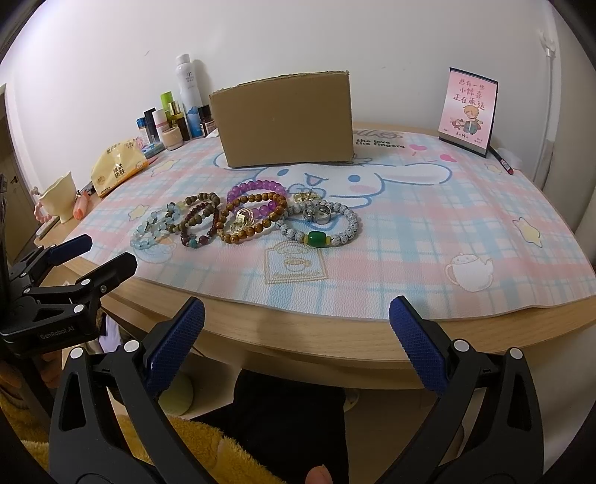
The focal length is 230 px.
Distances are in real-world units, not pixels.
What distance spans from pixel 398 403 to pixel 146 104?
1.270m

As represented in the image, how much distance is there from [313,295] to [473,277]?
12.7 centimetres

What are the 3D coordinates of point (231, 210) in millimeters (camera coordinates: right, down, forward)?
(-65, -24, 218)

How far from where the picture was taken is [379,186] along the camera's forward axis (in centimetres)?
24.1

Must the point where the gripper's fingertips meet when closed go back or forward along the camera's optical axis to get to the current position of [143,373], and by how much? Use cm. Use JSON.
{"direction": "back", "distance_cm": 7.7}

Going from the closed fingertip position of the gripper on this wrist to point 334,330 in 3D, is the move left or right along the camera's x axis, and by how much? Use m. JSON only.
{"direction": "right", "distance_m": 0.022}

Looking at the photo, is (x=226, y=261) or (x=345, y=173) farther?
(x=345, y=173)

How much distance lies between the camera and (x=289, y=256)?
17.4 cm

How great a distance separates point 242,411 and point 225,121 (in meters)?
0.379

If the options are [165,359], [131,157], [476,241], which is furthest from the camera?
[131,157]

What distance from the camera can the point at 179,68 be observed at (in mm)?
403

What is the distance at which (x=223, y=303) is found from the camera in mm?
151

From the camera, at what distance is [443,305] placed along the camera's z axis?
12.7cm

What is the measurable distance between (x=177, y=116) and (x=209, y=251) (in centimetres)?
48.9

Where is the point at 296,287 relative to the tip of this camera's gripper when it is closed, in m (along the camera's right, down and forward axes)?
(-0.002, -0.001, 0.024)

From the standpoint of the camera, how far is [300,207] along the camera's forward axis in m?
0.211

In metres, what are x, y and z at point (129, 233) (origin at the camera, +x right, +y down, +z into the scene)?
(-0.205, -0.003, 0.226)

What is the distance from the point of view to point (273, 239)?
0.619ft

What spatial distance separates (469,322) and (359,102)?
494mm

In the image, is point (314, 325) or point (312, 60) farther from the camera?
point (312, 60)

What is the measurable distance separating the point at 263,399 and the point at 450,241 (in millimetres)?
276

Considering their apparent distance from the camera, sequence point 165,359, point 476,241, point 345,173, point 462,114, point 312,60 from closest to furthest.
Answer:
point 165,359
point 476,241
point 345,173
point 462,114
point 312,60

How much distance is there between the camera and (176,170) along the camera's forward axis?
0.345 metres

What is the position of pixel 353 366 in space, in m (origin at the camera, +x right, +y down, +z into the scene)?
(0.034, 0.078, 0.118)

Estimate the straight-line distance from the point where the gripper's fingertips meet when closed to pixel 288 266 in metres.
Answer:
0.040

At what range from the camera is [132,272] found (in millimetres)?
139
